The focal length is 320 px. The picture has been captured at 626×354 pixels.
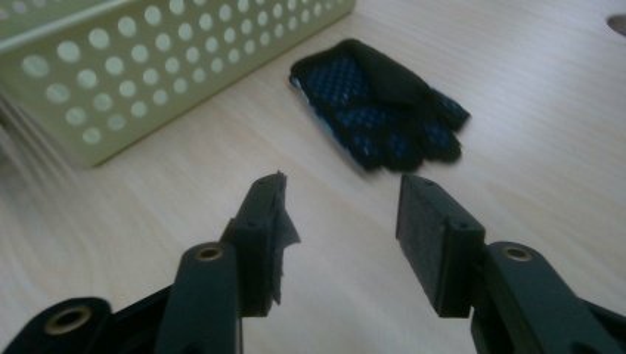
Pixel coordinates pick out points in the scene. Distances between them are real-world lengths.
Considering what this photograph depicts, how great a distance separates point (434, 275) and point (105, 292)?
15.5 centimetres

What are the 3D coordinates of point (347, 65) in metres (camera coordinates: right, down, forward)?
(0.027, -0.084, 0.242)

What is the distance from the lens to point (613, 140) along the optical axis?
0.211m

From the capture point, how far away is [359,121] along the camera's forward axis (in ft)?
0.687

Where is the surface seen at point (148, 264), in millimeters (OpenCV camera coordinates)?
(-84, 45, 163)

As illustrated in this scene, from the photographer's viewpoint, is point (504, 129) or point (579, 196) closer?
point (579, 196)

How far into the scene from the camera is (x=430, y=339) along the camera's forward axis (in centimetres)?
14.2

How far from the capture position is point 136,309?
0.064 meters

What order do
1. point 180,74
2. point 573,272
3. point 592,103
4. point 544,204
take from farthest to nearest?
point 592,103 → point 180,74 → point 544,204 → point 573,272

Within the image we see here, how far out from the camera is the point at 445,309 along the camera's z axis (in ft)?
0.247

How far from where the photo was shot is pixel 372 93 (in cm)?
22.5

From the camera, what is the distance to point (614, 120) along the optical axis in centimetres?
22.2

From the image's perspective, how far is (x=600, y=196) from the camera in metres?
0.185

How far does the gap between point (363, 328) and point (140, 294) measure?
10.7cm

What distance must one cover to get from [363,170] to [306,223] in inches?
1.98

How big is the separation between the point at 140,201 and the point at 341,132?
127mm

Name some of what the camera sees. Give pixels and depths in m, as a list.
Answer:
- counter (533, 111): 0.227 m
- glove (380, 103): 0.220 m
